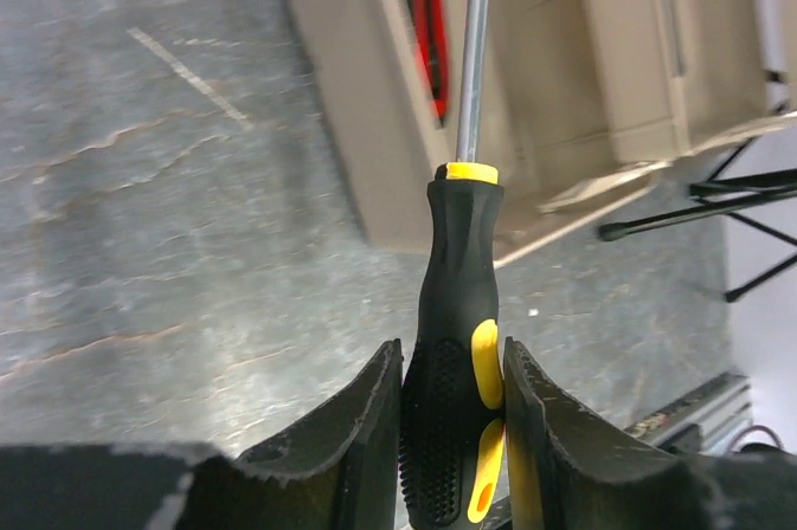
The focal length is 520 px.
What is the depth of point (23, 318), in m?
0.223
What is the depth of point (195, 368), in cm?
27.0
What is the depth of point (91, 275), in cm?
23.9
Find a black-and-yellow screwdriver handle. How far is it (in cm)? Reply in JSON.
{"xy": [451, 389], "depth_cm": 12.5}
